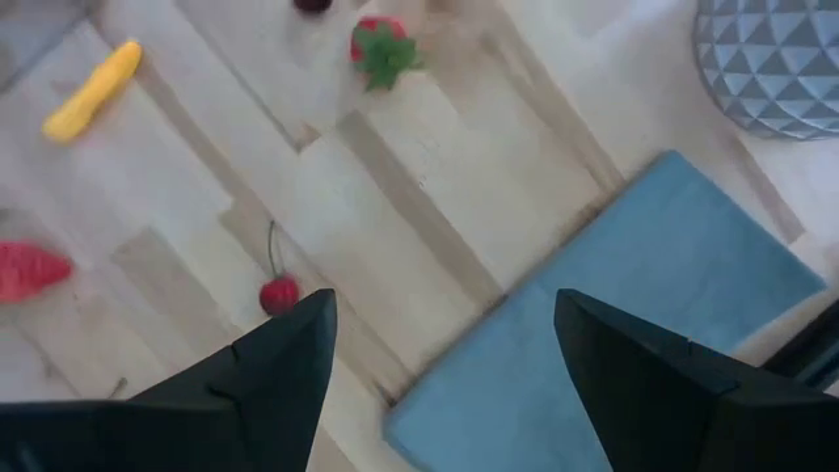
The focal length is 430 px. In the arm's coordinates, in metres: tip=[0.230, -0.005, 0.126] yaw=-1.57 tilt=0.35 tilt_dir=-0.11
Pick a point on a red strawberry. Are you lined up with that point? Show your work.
Red strawberry: at (33, 269)
Where the gripper would land: (425, 264)
Error right in the picture ~ -0.199 m
Error up in the picture ~ -0.001 m
Picture right, in the arm's axes = (cos(yaw), sin(yaw)) = (cos(-1.57), sin(-1.57)) = (0.001, -1.000)
Picture up, in the arm's axes = (-sin(yaw), cos(yaw)) = (1.000, 0.001)
Move = error right * picture right + error up * picture up = -0.199 * (0.001, -1.000) + (-0.001) * (1.000, 0.001) = (-0.001, 0.199) m
New position = tip + move = (0.230, -0.005) + (-0.001, 0.199) = (0.229, 0.194) m
Distance to move = sqrt((-0.001)**2 + 0.199**2) = 0.199 m
Lined up (within 0.02 m)? 0.199 >= 0.02, so no
